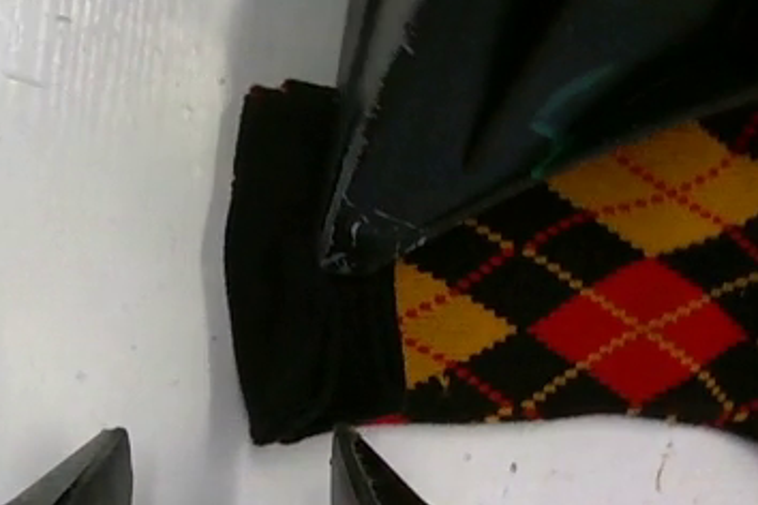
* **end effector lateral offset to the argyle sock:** Right by 119 millimeters
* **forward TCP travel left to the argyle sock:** 67 millimeters
